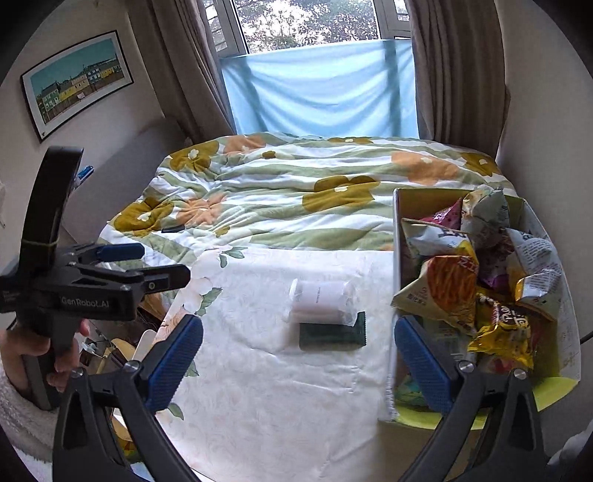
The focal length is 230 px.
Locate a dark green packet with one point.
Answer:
(334, 332)

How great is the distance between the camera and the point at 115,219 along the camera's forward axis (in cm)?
83.5

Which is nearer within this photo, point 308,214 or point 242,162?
point 308,214

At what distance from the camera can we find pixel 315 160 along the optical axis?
99.1 cm

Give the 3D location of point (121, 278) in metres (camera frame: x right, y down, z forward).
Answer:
(-0.106, 0.015, 0.107)

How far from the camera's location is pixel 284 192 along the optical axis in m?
0.914

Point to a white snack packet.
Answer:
[321, 302]

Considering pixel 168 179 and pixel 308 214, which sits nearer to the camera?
pixel 308 214

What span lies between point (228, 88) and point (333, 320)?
5.479 feet

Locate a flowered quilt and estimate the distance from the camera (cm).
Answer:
[297, 193], 89.3 cm

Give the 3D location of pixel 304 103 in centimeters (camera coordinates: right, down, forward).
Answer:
(4.8, -99.6, 127.6)

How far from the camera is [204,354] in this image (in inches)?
13.20

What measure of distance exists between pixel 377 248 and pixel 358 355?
1.320ft

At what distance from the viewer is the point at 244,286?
1.355 feet

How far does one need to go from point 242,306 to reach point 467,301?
33.9 cm

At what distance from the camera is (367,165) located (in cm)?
87.2

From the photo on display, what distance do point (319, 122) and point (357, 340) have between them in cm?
145.9

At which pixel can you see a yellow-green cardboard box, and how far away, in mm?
[398, 237], 252 mm

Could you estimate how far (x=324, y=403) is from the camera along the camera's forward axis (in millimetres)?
255

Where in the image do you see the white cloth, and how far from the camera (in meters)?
(278, 389), 0.280 meters

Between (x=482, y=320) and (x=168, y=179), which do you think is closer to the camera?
(x=482, y=320)

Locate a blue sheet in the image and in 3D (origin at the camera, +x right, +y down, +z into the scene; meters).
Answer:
(319, 89), at (0.141, -1.052, 1.180)

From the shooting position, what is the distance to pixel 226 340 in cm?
34.6
